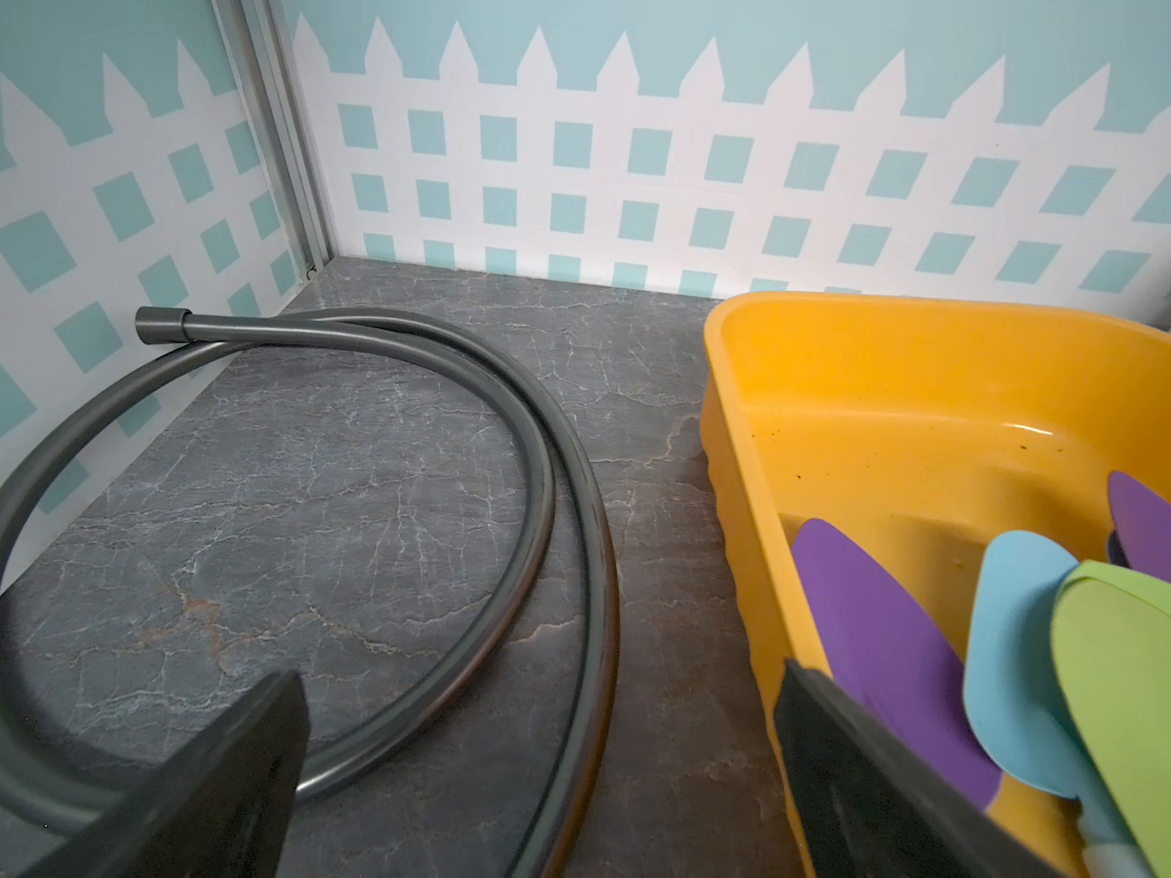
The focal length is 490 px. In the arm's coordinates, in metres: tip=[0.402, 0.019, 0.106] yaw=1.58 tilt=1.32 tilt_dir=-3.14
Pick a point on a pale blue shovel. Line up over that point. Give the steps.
Pale blue shovel: at (1016, 708)
Where the gripper would land: (528, 823)
Gap right in the picture ≈ 0.172 m
Gap up in the picture ≈ 0.029 m
Picture right, in the arm's axes = (cos(yaw), sin(yaw)) = (cos(1.58), sin(1.58)) = (-0.009, 1.000)
Picture up, in the arm's axes = (-sin(yaw), cos(yaw)) = (-1.000, -0.009)
Move = gap right × picture right + gap up × picture up = 0.172 × (-0.009, 1.000) + 0.029 × (-1.000, -0.009) = (-0.031, 0.172) m
Target = tip + move = (0.402, 0.019) + (-0.031, 0.172) = (0.371, 0.191) m
Length of the move = √((-0.031)² + 0.172²) = 0.175 m
Already lined up (within 0.02 m)? 0.175 ≥ 0.02, so no
